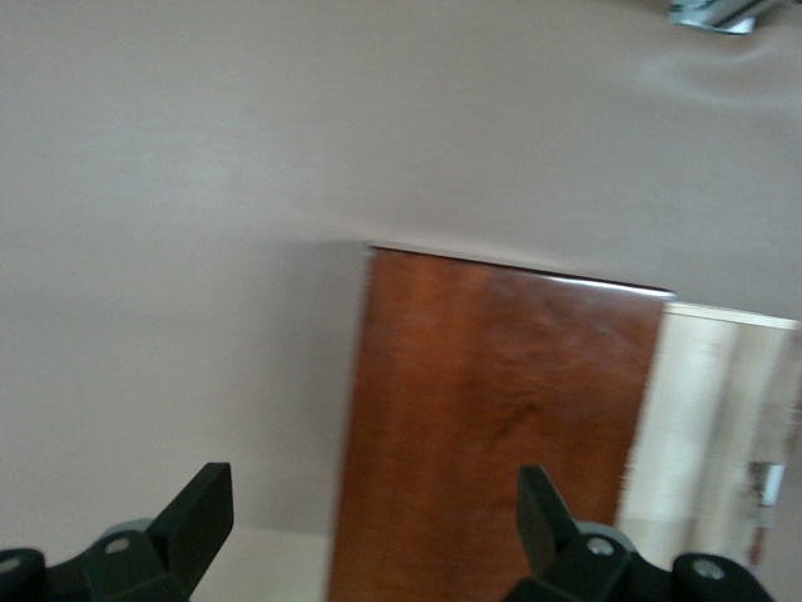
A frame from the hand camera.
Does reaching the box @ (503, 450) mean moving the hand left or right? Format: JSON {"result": "right"}
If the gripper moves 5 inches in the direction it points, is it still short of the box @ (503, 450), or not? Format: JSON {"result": true}
